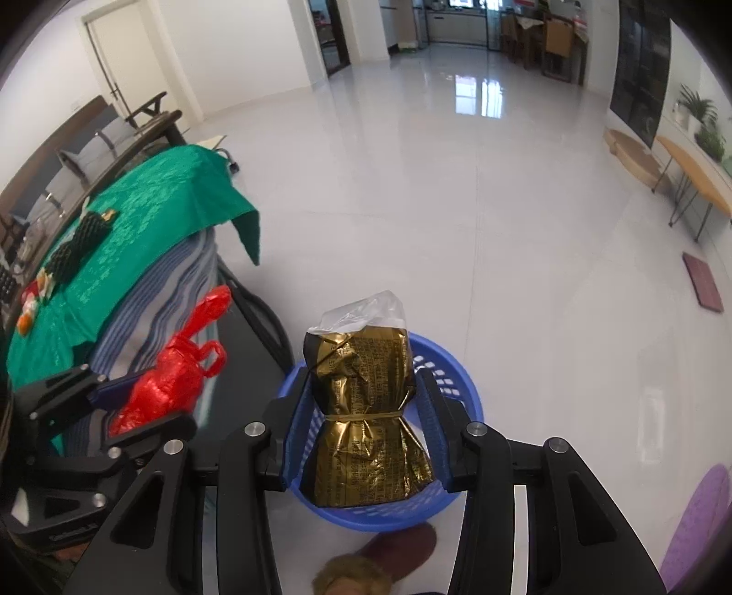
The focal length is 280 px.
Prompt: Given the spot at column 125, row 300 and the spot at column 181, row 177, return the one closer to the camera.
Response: spot at column 125, row 300

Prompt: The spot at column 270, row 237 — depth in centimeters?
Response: 89.0

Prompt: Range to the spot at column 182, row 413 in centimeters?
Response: 11.1

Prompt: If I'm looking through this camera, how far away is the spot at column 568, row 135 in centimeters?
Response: 105.9

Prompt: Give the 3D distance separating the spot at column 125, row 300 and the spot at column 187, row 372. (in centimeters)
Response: 11.8

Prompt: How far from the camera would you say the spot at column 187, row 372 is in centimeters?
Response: 13.1

